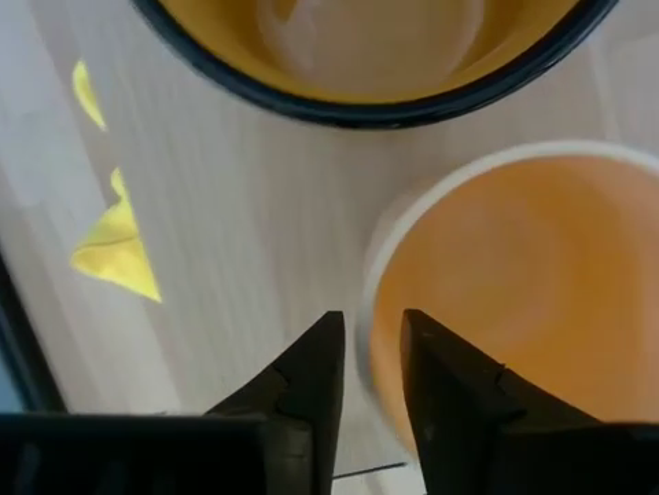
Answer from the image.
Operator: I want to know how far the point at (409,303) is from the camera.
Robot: ~18.9 centimeters
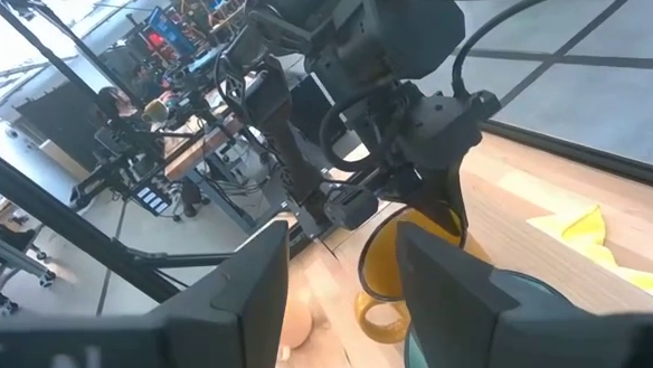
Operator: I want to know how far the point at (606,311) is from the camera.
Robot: ~30.5 centimeters
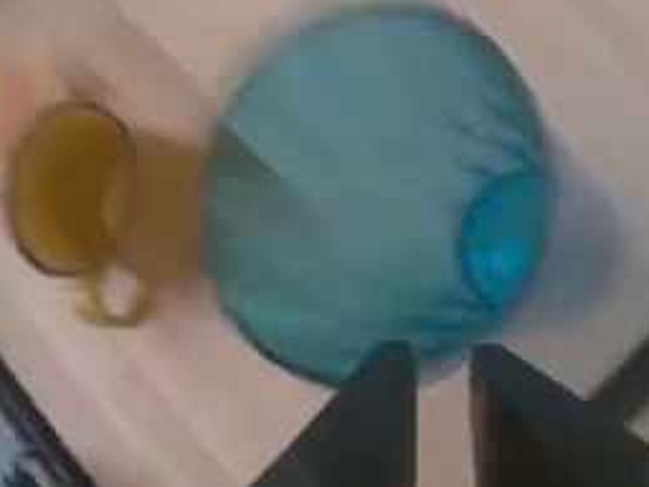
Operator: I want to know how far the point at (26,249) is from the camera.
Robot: ~54.1 centimeters
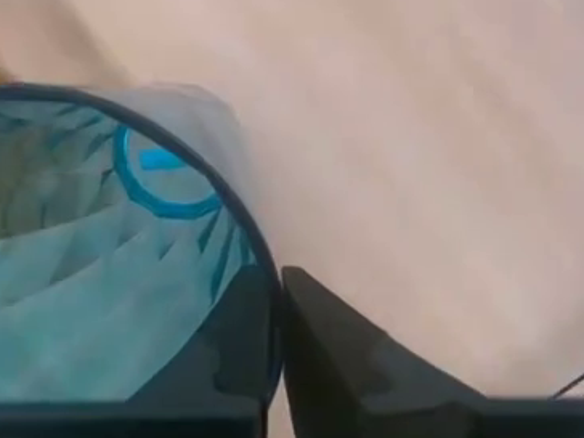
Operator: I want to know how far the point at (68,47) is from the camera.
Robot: ~43.3 centimeters
